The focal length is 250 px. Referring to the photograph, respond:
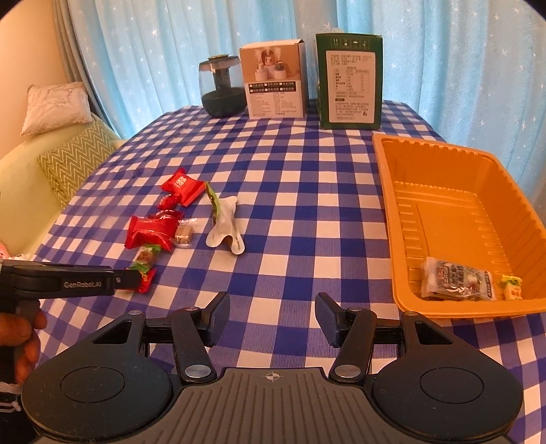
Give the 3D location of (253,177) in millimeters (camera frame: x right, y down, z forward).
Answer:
(-28, -90, 385)

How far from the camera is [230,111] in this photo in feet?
1.962

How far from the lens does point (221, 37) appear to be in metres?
0.689

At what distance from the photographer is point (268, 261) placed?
0.273 meters

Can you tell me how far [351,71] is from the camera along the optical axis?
38.8 centimetres

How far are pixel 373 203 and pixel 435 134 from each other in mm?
315

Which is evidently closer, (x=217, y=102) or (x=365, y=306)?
(x=365, y=306)

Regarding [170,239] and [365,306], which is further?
[170,239]

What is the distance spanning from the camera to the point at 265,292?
245mm

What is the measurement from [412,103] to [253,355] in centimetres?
80.8

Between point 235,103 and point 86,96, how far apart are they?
115.1cm

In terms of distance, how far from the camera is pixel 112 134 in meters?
1.200

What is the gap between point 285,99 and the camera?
1.722 feet

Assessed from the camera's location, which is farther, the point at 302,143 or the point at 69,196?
the point at 69,196

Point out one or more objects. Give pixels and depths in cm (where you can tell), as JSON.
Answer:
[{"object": "dark jar", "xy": [224, 85], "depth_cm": 58.2}, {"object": "green box", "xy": [350, 80], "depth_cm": 40.3}, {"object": "small yellow sweet", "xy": [512, 287]}, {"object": "white box", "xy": [275, 82], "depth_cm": 49.9}, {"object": "clear printed packet", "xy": [457, 280]}, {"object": "orange tray", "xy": [454, 202], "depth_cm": 30.1}]

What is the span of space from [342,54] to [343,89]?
0.238 feet

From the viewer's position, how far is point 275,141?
462 mm

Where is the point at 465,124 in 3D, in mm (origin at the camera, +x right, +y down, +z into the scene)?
(623, -358, 587)
